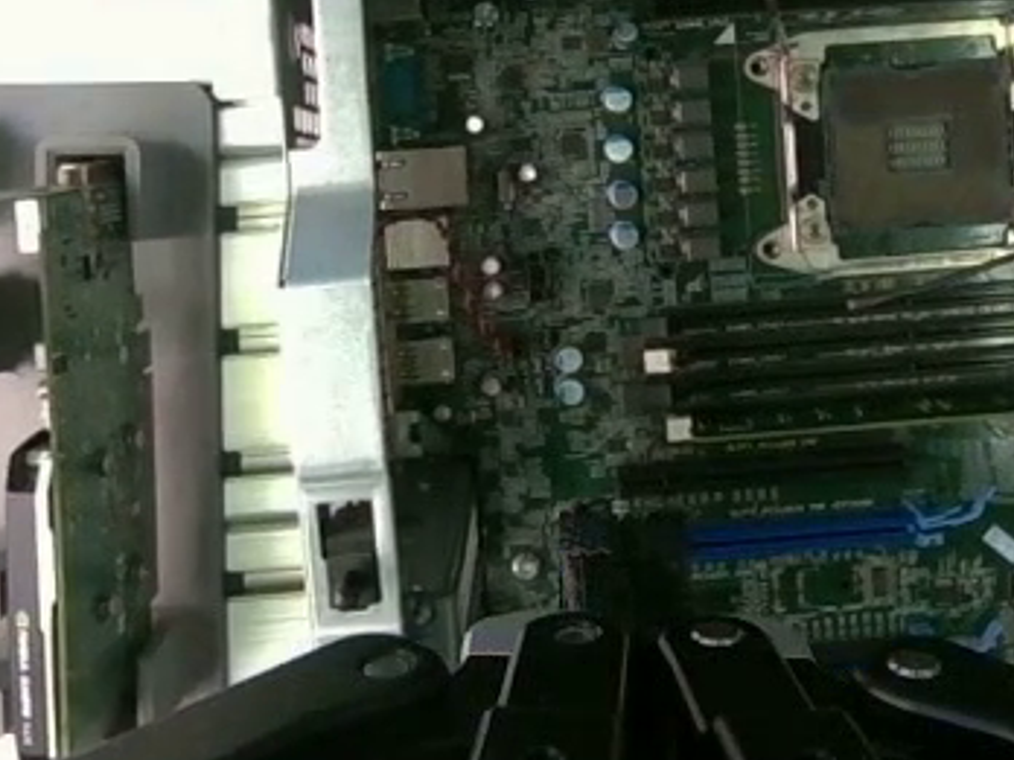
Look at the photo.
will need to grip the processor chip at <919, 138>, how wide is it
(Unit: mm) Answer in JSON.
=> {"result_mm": 57}
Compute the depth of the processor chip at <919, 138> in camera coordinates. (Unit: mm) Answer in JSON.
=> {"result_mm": 350}
